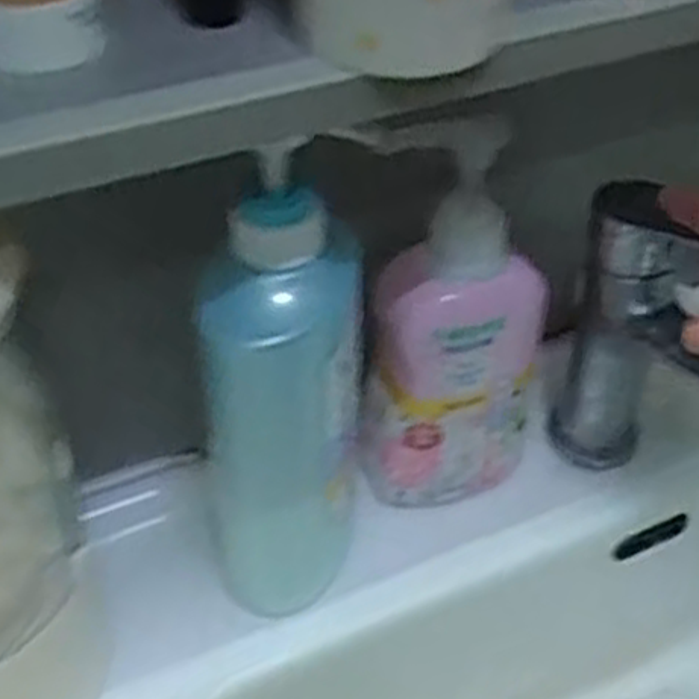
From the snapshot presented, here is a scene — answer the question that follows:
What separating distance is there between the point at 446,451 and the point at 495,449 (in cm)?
3.1

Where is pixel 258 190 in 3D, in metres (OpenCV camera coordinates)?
(-0.034, -0.060, 0.414)

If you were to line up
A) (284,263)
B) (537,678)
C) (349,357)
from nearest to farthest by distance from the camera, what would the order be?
(284,263) < (349,357) < (537,678)

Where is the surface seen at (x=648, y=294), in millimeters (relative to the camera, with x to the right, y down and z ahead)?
(145, -26, 521)

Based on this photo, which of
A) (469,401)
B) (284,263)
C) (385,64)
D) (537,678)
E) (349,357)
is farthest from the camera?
(537,678)

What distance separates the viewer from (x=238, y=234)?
0.420 meters

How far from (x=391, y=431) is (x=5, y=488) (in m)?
0.194

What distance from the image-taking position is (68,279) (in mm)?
569

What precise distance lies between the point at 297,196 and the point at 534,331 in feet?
0.540

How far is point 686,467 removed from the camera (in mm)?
653

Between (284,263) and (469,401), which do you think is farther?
(469,401)

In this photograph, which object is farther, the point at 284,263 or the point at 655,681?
the point at 655,681

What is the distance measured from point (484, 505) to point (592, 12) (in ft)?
1.007

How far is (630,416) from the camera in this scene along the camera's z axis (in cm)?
60.0

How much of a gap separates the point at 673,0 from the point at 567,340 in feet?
0.990

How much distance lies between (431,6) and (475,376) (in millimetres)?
249

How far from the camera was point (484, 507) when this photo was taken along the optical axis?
595mm

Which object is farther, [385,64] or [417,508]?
[417,508]

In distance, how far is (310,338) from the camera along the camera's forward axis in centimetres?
42.9

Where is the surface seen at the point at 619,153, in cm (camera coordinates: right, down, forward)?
(16.0, -11.6, 63.3)

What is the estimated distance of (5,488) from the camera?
43.8cm

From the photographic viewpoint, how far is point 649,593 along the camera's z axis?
0.683 m

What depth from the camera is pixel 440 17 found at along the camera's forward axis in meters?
0.316
